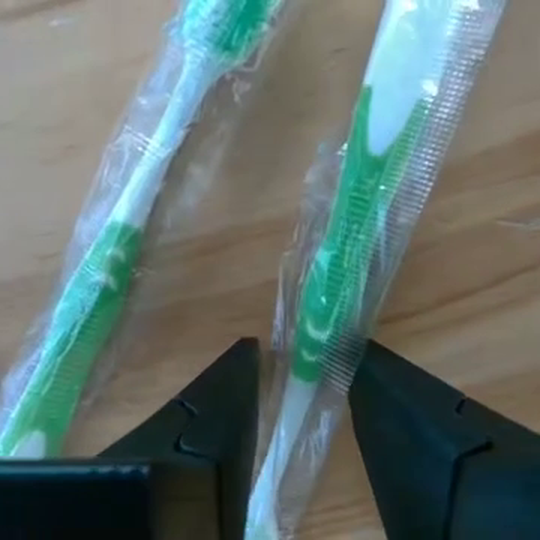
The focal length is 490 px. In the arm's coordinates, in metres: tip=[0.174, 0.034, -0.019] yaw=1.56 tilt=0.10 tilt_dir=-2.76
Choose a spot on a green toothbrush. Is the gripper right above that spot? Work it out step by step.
Green toothbrush: pixel (222, 29)
Where the gripper would land: (311, 351)
Gap right in the image: about -0.019 m
Gap up in the image: about 0.065 m
Image right, in the arm's axes = (cos(yaw), sin(yaw)) = (cos(1.56), sin(1.56)) = (0.011, 1.000)
Image up, in the arm's axes = (-sin(yaw), cos(yaw)) = (-1.000, 0.011)
Move = gap right * image right + gap up * image up = -0.019 * (0.011, 1.000) + 0.065 * (-1.000, 0.011) = (-0.065, -0.018) m
New position = tip + move = (0.174, 0.034) + (-0.065, -0.018) = (0.109, 0.016) m
Length of the move = sqrt((-0.065)^2 + (-0.018)^2) = 0.067 m
Lined up (within 0.02 m)? 0.067 >= 0.02, so no
